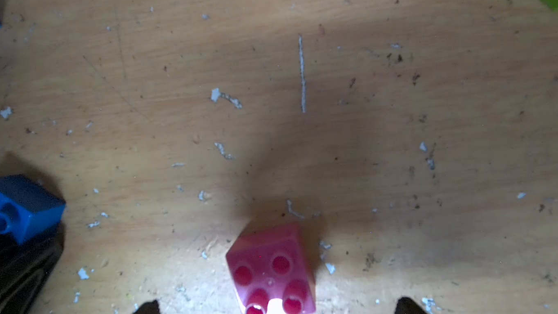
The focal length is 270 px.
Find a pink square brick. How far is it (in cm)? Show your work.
Location: (266, 260)
Endpoints: (235, 284), (307, 266)
Size in pixels = √((307 - 235)² + (284 - 266)²) = 74 px
Physical size ≈ 3.0 cm
Depth = focal length × physical size / size in pixels = 270 × 3.0 / 74 = 10.9 cm
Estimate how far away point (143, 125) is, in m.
0.138
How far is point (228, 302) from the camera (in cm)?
13.8
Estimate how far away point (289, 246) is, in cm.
11.1
